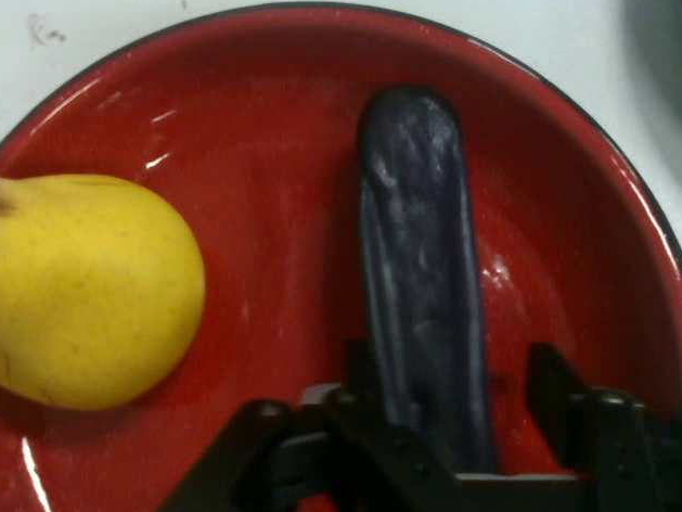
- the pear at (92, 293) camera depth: 0.169 m
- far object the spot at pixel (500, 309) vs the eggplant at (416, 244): the spot at pixel (500, 309)
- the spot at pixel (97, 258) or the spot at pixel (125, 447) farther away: the spot at pixel (125, 447)
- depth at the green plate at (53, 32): not in view
